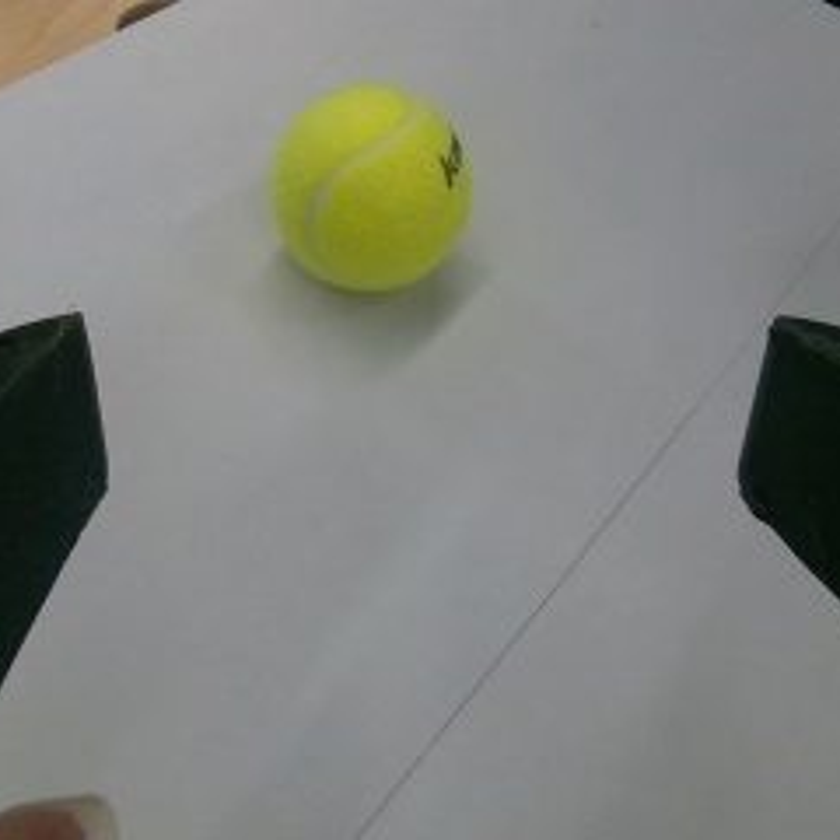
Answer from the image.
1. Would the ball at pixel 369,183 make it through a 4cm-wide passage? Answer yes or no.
no
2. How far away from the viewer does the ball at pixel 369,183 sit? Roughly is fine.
23cm
